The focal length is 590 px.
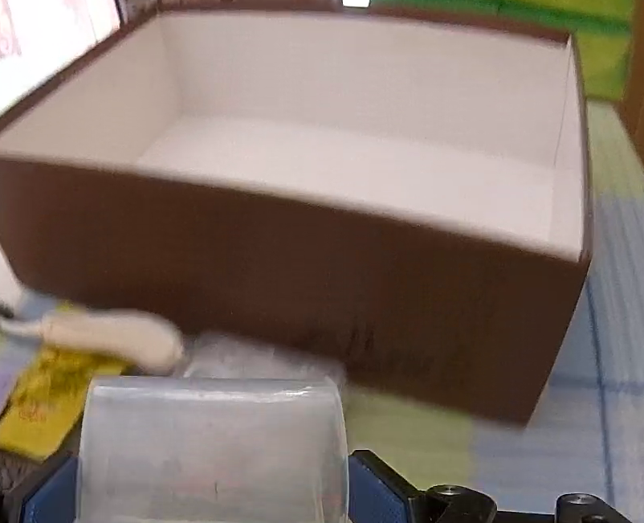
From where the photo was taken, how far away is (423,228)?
0.750ft

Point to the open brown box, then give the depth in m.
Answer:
[295,259], 0.266 m

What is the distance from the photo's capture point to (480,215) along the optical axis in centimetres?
41.0

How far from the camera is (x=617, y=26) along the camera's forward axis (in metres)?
0.477

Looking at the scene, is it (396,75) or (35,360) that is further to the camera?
(396,75)

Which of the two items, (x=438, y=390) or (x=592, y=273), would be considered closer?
(x=438, y=390)

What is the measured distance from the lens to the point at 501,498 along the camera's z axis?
0.262 m

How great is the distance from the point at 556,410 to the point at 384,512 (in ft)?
0.741

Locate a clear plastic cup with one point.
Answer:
[214,461]

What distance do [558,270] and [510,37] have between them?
0.795ft

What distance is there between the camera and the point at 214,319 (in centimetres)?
31.9

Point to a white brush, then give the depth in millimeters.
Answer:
(118, 332), 308 millimeters

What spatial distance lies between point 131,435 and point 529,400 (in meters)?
0.209

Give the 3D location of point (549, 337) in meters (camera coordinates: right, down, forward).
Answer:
(0.097, 0.030, 0.241)

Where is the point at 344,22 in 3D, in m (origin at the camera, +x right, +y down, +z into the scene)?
(0.023, -0.181, 0.431)

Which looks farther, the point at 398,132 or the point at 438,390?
the point at 398,132

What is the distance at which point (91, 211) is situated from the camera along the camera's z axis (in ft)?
0.960

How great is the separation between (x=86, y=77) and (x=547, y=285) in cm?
34.6

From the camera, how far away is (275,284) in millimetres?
282

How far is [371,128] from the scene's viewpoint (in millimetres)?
489
